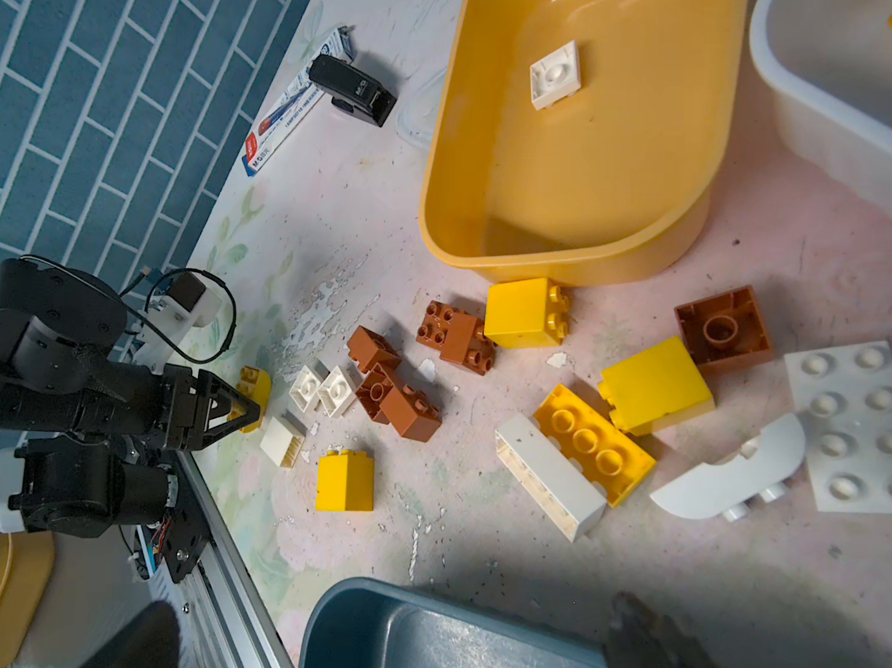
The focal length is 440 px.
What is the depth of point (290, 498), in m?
0.401
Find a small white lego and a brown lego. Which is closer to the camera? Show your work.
Small white lego: at (556, 71), depth: about 30.9 cm
Brown lego: at (724, 334), depth: about 21.6 cm
Comparison: 21.6 < 30.9
Closer to the camera: brown lego
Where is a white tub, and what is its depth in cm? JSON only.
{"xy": [883, 104], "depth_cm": 20.4}
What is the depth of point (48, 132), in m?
0.549
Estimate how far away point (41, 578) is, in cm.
68.1
